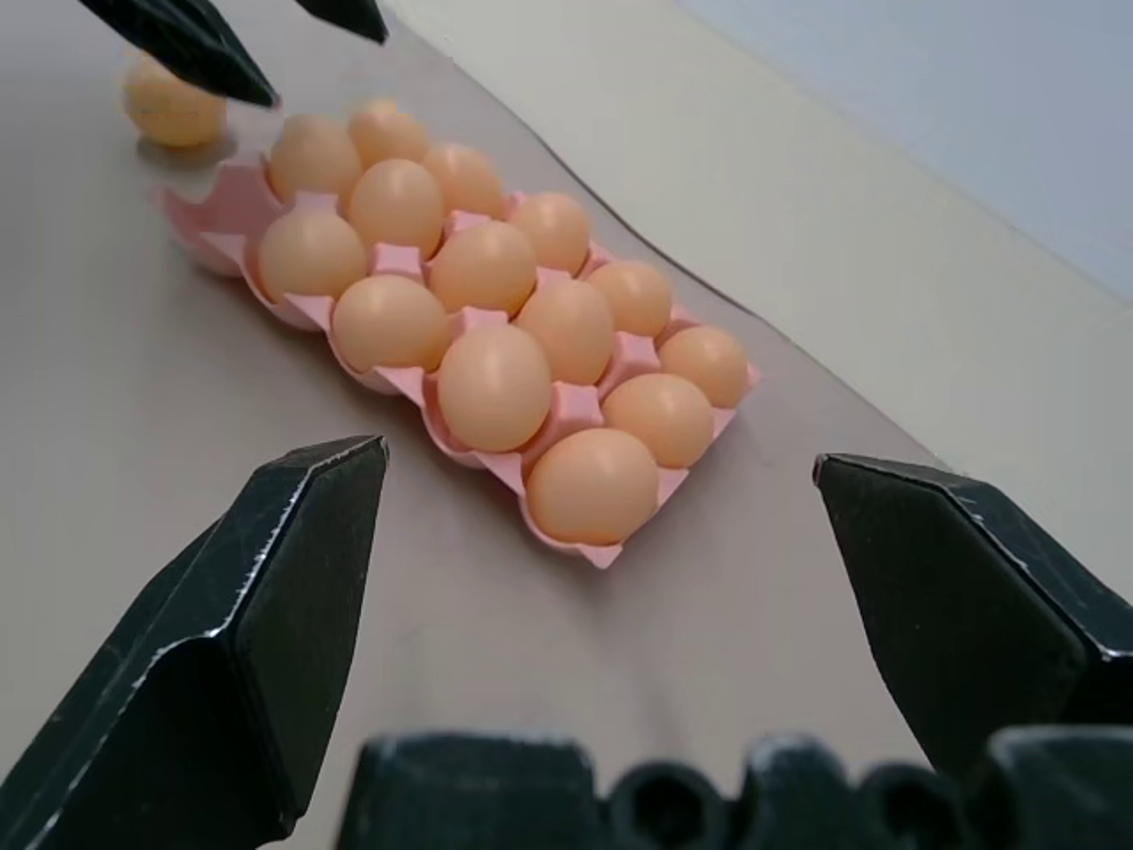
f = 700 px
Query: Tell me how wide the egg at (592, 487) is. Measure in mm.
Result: Somewhere near 43 millimeters.
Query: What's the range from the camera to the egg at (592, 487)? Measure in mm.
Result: I'd estimate 227 millimeters.
